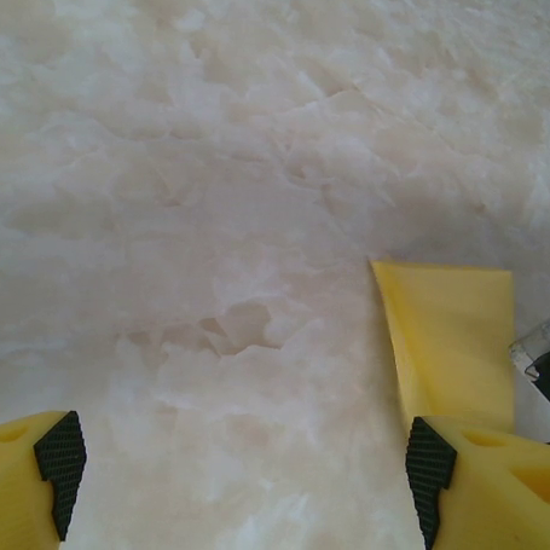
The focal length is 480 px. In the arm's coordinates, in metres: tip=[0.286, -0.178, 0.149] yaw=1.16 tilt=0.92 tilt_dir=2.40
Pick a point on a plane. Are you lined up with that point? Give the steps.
Plane: pixel (450, 334)
Going straight down, the gripper lands at: (123, 451)
Error right in the picture ≈ 0.188 m
Error up in the picture ≈ 0.069 m
Picture right, in the arm's axes = (cos(yaw), sin(yaw)) = (cos(1.16), sin(1.16)) = (0.399, 0.917)
Picture up, in the arm's axes = (-sin(yaw), cos(yaw)) = (-0.917, 0.399)
Move = error right × picture right + error up × picture up = 0.188 × (0.399, 0.917) + 0.069 × (-0.917, 0.399) = (0.012, 0.200) m
Target = tip + move = (0.286, -0.178) + (0.012, 0.200) = (0.298, 0.022) m
Length of the move = √(0.012² + 0.200²) = 0.200 m
Lined up (within 0.02 m)? 0.200 ≥ 0.02, so no
